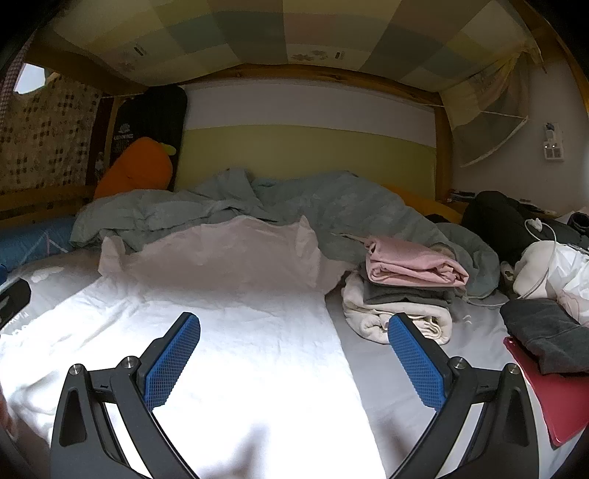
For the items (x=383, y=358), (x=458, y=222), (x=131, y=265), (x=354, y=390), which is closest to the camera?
(x=354, y=390)

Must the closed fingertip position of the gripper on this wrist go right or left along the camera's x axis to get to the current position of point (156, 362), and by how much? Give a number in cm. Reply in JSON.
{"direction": "left", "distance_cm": 5.2}

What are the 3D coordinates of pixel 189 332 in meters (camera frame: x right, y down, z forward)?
(-0.048, 0.039, 0.093)

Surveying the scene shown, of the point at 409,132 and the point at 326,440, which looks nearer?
the point at 326,440

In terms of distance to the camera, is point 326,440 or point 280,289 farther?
point 280,289

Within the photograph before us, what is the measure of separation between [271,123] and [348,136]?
40.9 cm

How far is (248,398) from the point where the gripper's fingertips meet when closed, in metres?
0.141

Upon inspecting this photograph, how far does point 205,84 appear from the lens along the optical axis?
37.85 inches

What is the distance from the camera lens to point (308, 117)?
1.040 metres

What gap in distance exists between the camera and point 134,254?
0.598 metres

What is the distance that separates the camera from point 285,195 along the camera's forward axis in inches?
37.05

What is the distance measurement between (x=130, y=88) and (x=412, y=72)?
157.7 centimetres

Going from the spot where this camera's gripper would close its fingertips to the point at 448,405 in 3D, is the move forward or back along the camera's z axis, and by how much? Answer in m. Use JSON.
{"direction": "back", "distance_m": 0.085}

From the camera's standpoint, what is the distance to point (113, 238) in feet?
1.846

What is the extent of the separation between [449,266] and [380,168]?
38.31 inches

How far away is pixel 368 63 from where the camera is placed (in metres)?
0.755

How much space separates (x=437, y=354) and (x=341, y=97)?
129.3cm

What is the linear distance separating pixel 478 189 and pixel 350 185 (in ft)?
2.290

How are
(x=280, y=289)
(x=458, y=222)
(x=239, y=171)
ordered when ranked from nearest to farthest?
(x=280, y=289) < (x=458, y=222) < (x=239, y=171)

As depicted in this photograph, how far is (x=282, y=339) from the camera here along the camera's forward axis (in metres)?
0.301

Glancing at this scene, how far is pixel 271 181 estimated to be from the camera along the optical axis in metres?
1.055

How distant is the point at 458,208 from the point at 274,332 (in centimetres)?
113.6

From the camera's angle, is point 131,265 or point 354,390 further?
point 131,265

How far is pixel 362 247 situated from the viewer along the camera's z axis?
58.0 centimetres

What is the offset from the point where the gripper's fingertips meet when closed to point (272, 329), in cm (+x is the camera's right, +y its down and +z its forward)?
(-3.1, 8.4, 19.3)

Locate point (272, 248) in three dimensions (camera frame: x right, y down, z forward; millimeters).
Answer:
(-51, -1, 560)

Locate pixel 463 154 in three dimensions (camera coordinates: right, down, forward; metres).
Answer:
(0.887, -0.495, 0.857)
